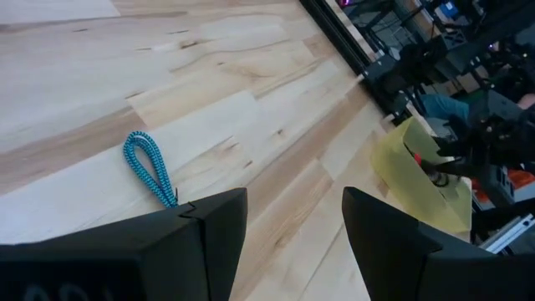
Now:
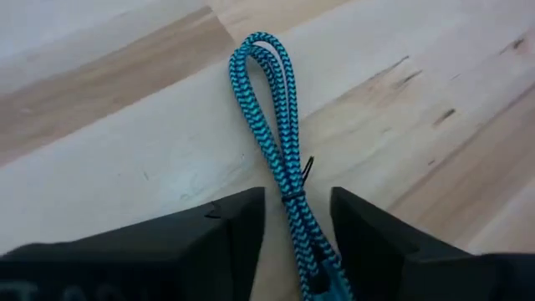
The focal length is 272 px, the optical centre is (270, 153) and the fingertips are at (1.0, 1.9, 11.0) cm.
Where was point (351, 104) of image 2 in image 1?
[205, 158]
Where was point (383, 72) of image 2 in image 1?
[220, 143]
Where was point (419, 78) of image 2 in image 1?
[237, 146]
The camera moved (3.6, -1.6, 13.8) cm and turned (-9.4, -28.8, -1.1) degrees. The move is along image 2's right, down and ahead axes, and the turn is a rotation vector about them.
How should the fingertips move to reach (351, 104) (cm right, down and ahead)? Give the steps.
Same point in image 1: (205, 158)
Lens distortion: small
Corrected for the turn = (205, 158) rotated by (9.4, 28.8, 1.1) degrees = (345, 112)
Parallax in y = 112 - 104 = 8 px, too small to triangulate
Depth by eye ≈ 12.7 cm
Right of the camera = (x - centre x) * depth / focal length = (351 - 270) * 12.7 / 272 = 3.8 cm
Down from the camera = (y - centre y) * depth / focal length = (104 - 153) * 12.7 / 272 = -2.3 cm
Offset = (right, down, depth) - fingertips = (3.8, -2.3, 12.7) - (1.0, 1.9, 11.0) = (2.8, -4.2, 1.7) cm
Would the fingertips close on that exact spot? no
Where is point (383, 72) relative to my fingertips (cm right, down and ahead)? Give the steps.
Same point in image 1: (220, 143)
Lens distortion: small, but the shift is too small to rely on once the turn is undone
Depth by eye ≈ 13.5 cm
Right of the camera = (x - centre x) * depth / focal length = (383 - 270) * 13.5 / 272 = 5.6 cm
Down from the camera = (y - centre y) * depth / focal length = (72 - 153) * 13.5 / 272 = -4.0 cm
Offset = (right, down, depth) - fingertips = (5.6, -4.0, 13.5) - (1.0, 1.9, 11.0) = (4.6, -5.9, 2.5) cm
Would the fingertips close on that exact spot? no
